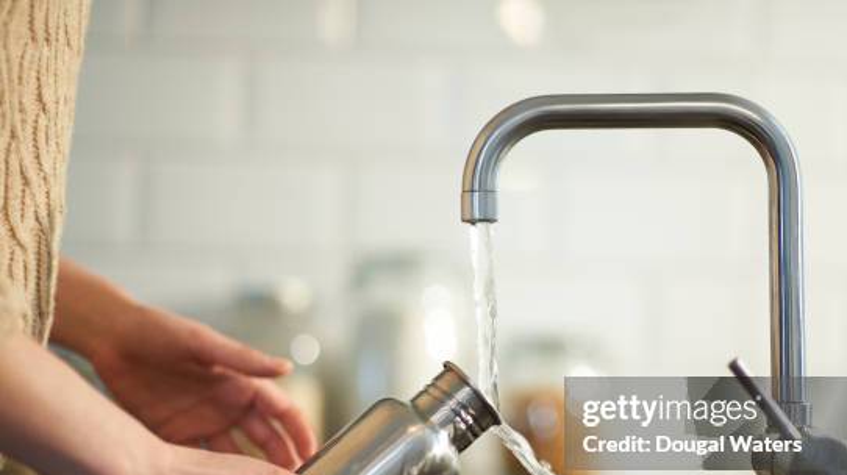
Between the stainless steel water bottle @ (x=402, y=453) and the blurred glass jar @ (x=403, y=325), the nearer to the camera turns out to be the stainless steel water bottle.
